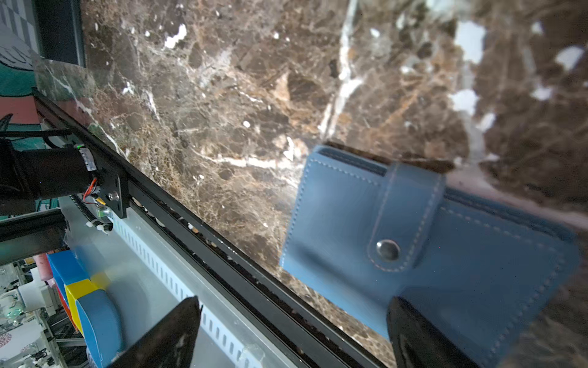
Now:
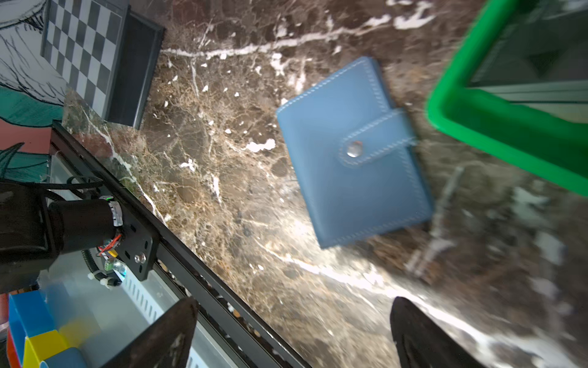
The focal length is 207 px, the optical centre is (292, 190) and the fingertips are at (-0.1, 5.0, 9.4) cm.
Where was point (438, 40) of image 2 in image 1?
out of view
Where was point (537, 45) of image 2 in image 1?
out of view
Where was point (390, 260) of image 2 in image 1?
[304, 127]
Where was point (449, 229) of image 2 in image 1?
[355, 65]
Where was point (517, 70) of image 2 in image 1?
out of view
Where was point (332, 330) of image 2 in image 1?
[266, 222]
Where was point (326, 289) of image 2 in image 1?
[254, 180]
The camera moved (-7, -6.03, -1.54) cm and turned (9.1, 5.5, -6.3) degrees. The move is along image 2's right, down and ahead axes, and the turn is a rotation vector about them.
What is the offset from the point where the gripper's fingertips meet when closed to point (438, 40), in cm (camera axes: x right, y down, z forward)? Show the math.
Match in image 1: out of view, so can't triangulate
Estimated depth ≈ 12.6 cm
Right of the camera ≈ 9.0 cm
Down from the camera ≈ -8.6 cm
Offset = (right, down, depth) - fingertips = (9.0, -8.6, 12.6) - (-0.1, 5.0, 9.4) = (9.1, -13.6, 3.2) cm
Would the fingertips close on that exact spot? no
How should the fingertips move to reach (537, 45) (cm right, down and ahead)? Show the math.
Match in image 1: out of view, so can't triangulate
Estimated depth ≈ 9.3 cm
Right of the camera ≈ 11.0 cm
Down from the camera ≈ -6.2 cm
Offset = (right, down, depth) - fingertips = (11.0, -6.2, 9.3) - (-0.1, 5.0, 9.4) = (11.1, -11.2, -0.1) cm
Would the fingertips close on that exact spot? no
